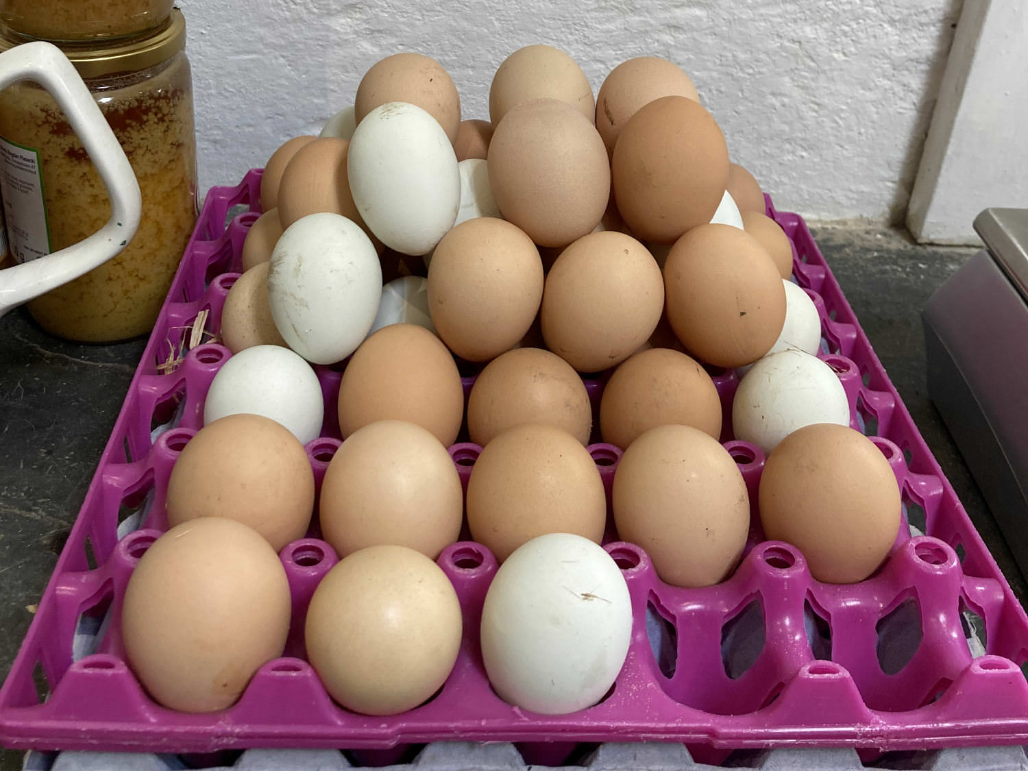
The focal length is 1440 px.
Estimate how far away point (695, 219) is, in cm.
50.6
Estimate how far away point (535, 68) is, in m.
0.549
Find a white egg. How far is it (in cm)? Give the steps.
Position in the image: (555, 625)
Edge pixels: (541, 711), (571, 534)
Size in pixels = √((571 - 541)² + (711 - 534)²) = 180 px
True size ≈ 4.9 cm
Distance = focal length × true size / size in pixels = 1440 × 4.9 / 180 = 39.2 cm
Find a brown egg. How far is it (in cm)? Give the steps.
Position in the image: (203, 614)
Edge pixels: (170, 708), (236, 523)
Size in pixels = √((236 - 170)² + (708 - 523)²) = 196 px
True size ≈ 5.4 cm
Distance = focal length × true size / size in pixels = 1440 × 5.4 / 196 = 39.7 cm
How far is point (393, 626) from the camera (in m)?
0.390
